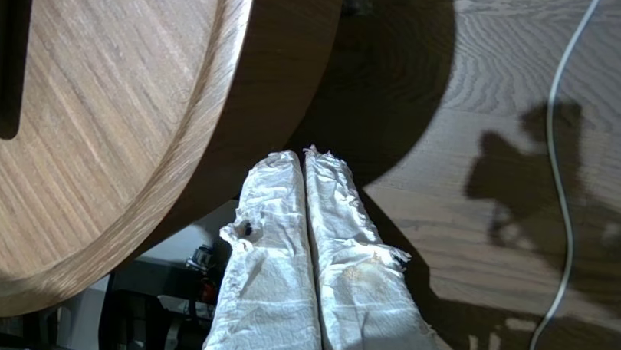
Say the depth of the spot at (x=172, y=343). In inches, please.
25.6 inches
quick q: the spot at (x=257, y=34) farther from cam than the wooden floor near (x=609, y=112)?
no
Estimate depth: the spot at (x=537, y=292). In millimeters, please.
754 millimeters
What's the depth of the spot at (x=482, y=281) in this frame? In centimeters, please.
77.0 centimeters
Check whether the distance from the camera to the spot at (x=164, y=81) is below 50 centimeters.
yes
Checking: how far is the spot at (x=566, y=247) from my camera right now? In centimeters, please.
73.3 centimeters
